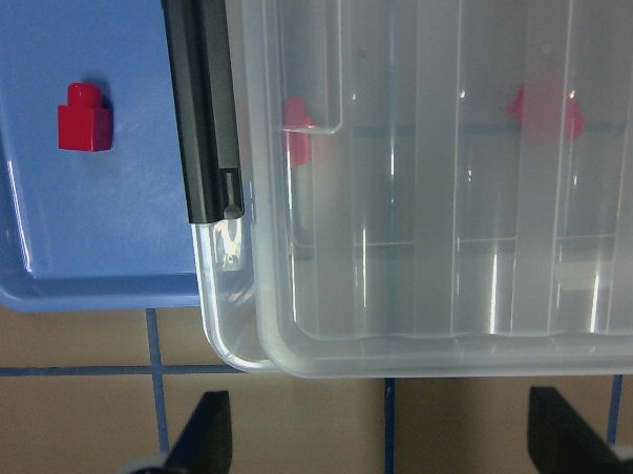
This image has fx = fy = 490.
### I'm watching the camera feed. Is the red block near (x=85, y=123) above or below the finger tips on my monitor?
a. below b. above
b.

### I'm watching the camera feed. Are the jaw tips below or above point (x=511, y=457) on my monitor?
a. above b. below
a.

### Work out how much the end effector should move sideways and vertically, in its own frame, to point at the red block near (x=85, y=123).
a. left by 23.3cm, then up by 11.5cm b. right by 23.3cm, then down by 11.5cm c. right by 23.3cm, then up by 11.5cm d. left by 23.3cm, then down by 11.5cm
a.

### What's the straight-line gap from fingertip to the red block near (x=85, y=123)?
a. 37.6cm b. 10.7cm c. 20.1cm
a.

